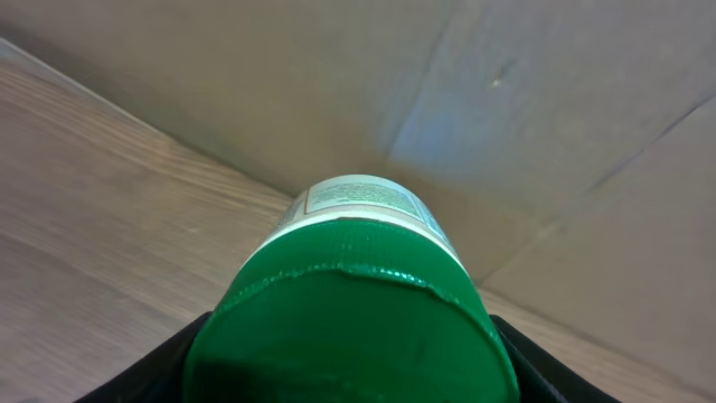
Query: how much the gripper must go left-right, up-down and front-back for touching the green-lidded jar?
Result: In the end effector's own frame, reaching the green-lidded jar takes a move of 0.1 centimeters left, 2.4 centimeters up and 2.2 centimeters back.
